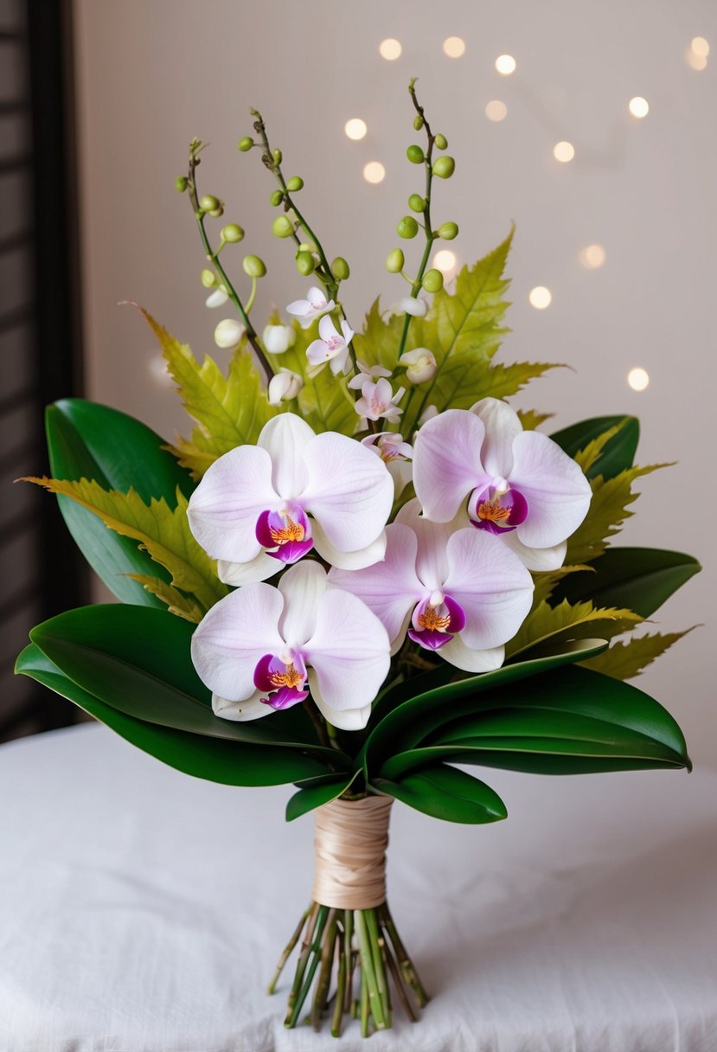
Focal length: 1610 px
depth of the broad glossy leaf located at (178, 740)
77.4 cm
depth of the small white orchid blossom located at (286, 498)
75.1 cm
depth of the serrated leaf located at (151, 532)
78.9 cm
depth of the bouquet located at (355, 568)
74.9 cm
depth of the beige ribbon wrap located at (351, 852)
83.6 cm
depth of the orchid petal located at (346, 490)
74.8 cm
